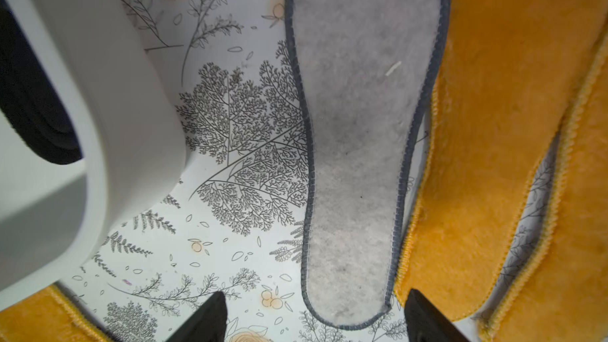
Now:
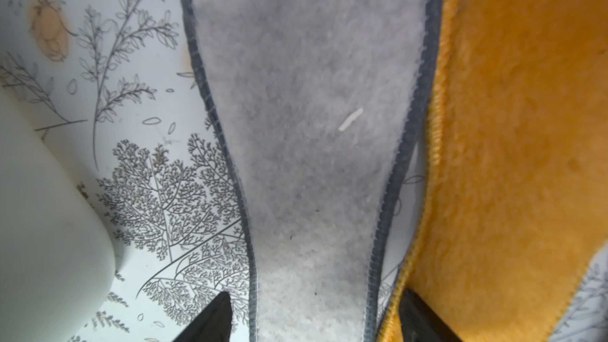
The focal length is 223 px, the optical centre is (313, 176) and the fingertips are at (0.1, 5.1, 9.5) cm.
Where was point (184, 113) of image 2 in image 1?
[261, 44]
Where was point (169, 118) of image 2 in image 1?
[249, 47]
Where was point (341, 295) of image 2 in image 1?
[379, 198]
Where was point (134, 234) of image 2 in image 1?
[200, 141]
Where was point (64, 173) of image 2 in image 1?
[159, 83]
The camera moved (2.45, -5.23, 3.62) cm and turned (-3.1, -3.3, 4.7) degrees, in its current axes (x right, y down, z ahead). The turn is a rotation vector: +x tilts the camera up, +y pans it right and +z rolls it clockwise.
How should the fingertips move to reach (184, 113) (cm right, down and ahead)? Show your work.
Same point in image 1: (261, 44)
Lens distortion: small, but non-square pixels can throw off triangulation
Depth ≈ 9.2 cm
Right of the camera = (x - centre x) * depth / focal length = (184 - 313) * 9.2 / 223 = -5.3 cm
Down from the camera = (y - centre y) * depth / focal length = (113 - 176) * 9.2 / 223 = -2.6 cm
Offset = (right, down, depth) - fingertips = (-5.3, -2.6, 9.2) - (0.1, 5.1, 9.5) = (-5.4, -7.7, -0.3) cm
Would the fingertips close on that exact spot? no
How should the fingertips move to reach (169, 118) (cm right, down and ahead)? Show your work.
Same point in image 1: (249, 47)
Lens distortion: small
Without the rotation = (249, 47) rotated by (3.1, 3.3, -4.7) degrees = (250, 38)
Shift in x = 250 - 169 = 81 px
Pixels from centre = 250 - 313 = -63 px
Depth = (focal length * move right - pixels from centre * move ahead) / shift = (223 * 2.45 - (-63) * 3.62) / 81 = (546.35 - (-228.06)) / 81 = 774.41 / 81 = 9.6 cm
Right of the camera ≈ -6.2 cm
Down from the camera ≈ -2.3 cm
Offset = (right, down, depth) - fingertips = (-6.2, -2.3, 9.6) - (0.1, 5.1, 9.5) = (-6.3, -7.4, 0.1) cm
Would the fingertips close on that exact spot? no
